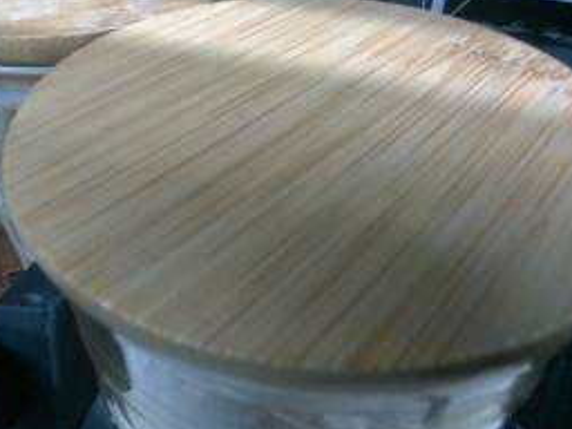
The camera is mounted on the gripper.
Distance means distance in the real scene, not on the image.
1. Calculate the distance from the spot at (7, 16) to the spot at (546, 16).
Approximately 221.9 centimetres.
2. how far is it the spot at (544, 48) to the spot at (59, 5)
They're about 211.9 centimetres apart.
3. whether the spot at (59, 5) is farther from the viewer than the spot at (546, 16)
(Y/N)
N.
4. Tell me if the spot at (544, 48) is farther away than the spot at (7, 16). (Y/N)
Y.
